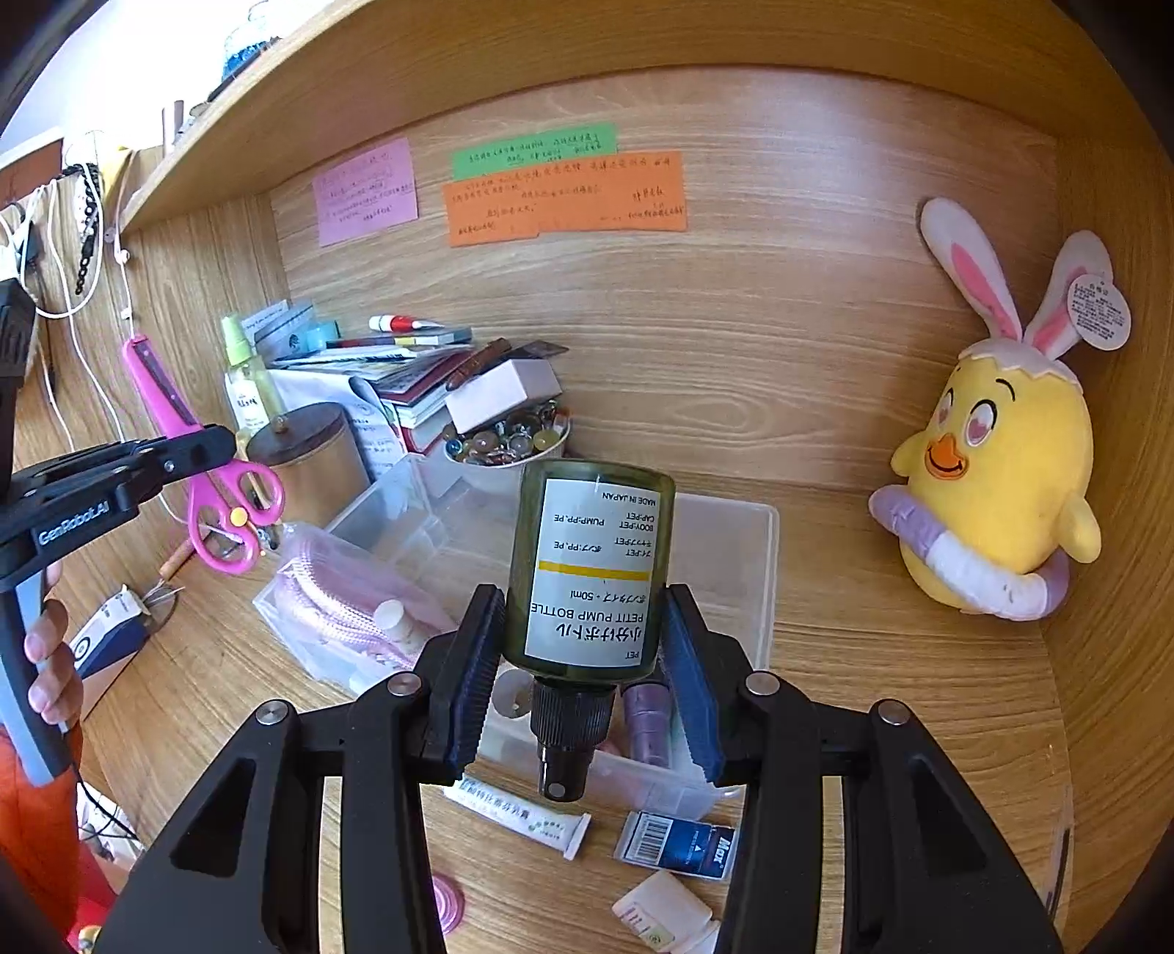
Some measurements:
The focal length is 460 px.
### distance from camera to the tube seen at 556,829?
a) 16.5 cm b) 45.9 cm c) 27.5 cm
a

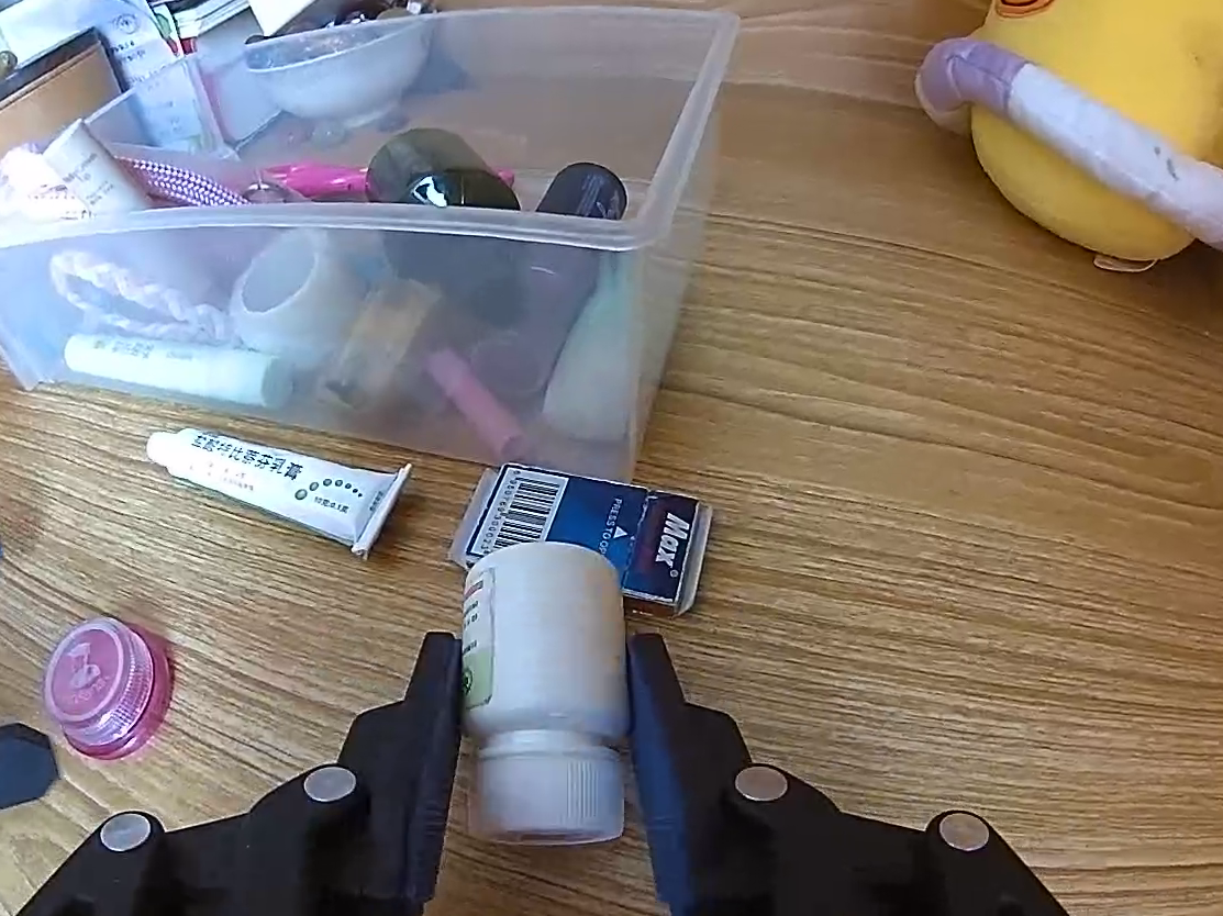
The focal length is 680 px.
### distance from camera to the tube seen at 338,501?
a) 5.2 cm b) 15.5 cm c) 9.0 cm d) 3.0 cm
b

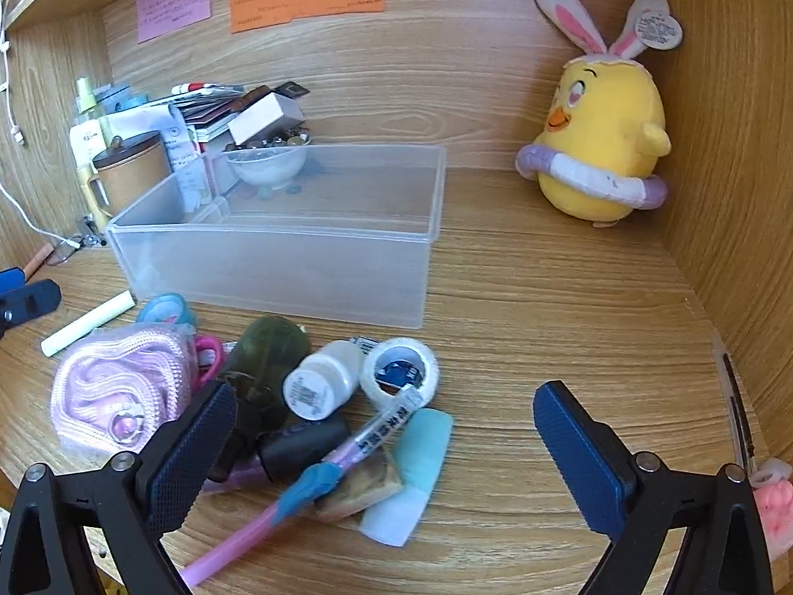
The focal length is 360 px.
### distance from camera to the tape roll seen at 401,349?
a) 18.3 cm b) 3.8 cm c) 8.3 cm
a

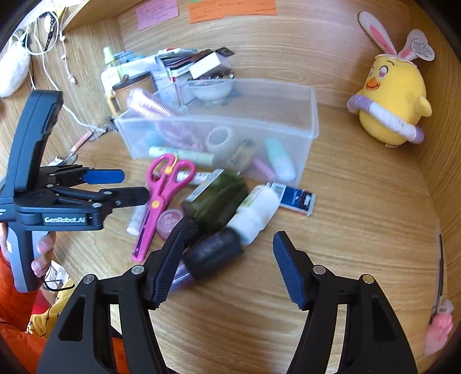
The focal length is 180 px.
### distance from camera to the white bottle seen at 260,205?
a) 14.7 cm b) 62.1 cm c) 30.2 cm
a

